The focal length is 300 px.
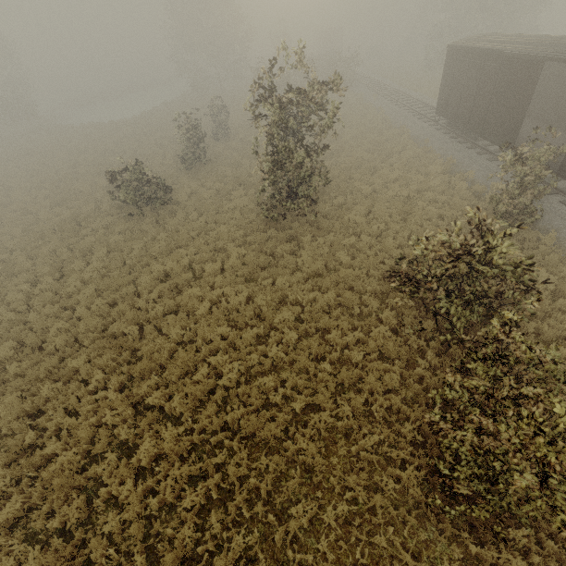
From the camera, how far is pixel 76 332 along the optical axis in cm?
1093

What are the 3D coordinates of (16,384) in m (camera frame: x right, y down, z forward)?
(-8.42, 3.19, 9.38)

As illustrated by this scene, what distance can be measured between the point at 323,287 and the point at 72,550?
29.9 feet

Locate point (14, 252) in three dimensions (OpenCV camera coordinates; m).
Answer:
(-14.61, -1.69, 16.13)

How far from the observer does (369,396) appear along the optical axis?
7.75 metres

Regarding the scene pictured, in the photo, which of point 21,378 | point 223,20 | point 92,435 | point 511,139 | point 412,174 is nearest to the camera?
point 92,435

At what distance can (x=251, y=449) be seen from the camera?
24.1 feet

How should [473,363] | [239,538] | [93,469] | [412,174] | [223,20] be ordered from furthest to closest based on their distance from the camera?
1. [223,20]
2. [412,174]
3. [93,469]
4. [239,538]
5. [473,363]

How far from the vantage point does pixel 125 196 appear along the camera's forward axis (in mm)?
15819

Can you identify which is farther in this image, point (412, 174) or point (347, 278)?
point (412, 174)

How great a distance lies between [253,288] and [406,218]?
802 cm

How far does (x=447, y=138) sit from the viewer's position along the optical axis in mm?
19234

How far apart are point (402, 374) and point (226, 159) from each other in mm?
21062

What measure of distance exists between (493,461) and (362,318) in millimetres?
5324

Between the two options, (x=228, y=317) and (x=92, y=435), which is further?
(x=228, y=317)

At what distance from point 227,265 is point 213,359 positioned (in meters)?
4.74

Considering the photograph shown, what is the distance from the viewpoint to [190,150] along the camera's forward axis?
21212mm

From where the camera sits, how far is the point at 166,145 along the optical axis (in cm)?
2778

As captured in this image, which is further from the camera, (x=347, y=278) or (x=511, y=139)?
(x=511, y=139)

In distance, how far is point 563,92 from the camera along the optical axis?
47.2ft

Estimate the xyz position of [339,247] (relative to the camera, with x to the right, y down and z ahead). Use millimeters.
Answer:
(2392, -1497, 12421)

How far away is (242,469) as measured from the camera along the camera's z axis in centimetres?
681
